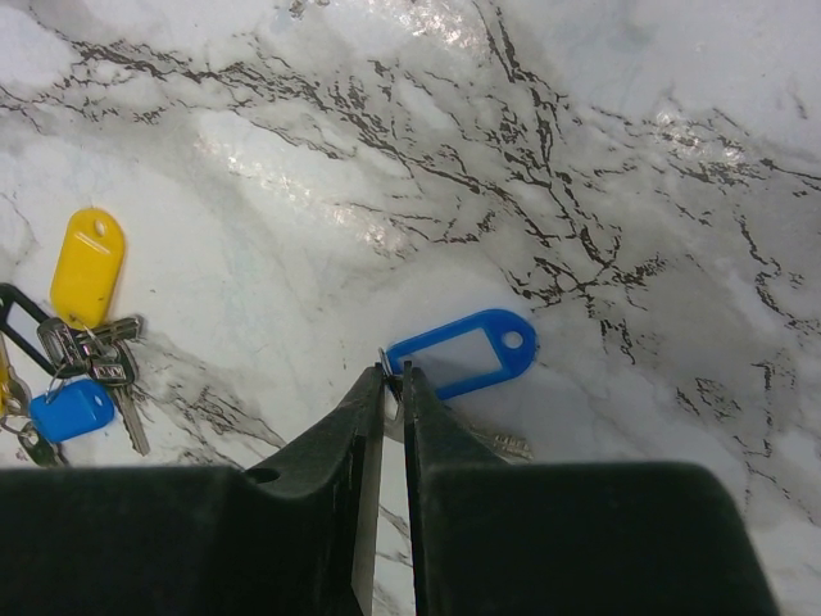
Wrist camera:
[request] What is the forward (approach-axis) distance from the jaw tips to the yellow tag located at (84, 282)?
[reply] 4.4 cm
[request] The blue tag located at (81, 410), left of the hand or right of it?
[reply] left
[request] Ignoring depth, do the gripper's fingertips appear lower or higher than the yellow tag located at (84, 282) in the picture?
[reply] lower
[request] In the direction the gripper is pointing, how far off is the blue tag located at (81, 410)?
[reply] 2.3 cm
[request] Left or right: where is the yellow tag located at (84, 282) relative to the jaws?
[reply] left
